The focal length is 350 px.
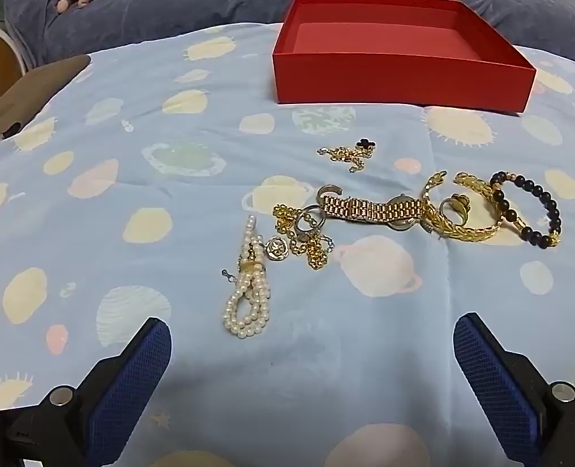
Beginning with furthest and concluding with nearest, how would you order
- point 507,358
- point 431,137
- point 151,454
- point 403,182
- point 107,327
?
1. point 431,137
2. point 403,182
3. point 107,327
4. point 151,454
5. point 507,358

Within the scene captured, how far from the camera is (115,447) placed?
7.0cm

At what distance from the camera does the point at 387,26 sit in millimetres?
417

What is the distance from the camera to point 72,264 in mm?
203

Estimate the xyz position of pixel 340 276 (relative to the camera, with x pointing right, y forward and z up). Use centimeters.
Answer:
(2.8, 18.5, -2.3)

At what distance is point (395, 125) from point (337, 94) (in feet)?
0.19

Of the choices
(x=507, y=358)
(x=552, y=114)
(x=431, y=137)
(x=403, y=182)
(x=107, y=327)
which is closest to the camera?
(x=507, y=358)

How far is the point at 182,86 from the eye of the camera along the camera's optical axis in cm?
33.7

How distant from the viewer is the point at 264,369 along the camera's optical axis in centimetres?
15.6

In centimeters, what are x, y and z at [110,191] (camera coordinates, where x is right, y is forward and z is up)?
(-13.5, 24.2, 3.0)

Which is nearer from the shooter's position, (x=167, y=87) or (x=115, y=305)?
(x=115, y=305)

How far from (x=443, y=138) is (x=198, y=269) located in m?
0.21

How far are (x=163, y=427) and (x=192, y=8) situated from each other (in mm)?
962

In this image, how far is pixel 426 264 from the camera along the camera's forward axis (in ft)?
0.61

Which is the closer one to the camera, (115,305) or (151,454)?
(151,454)

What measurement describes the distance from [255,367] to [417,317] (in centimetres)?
8.4

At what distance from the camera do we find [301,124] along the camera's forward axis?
27.3cm

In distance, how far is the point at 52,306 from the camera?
183mm

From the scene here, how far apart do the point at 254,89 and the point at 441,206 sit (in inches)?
8.31

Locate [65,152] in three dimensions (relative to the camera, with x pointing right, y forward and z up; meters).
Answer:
(-0.218, 0.287, 0.076)

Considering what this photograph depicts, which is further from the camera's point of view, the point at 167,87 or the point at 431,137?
the point at 167,87

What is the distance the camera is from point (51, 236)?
22.1 centimetres

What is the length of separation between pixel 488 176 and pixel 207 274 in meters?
0.20
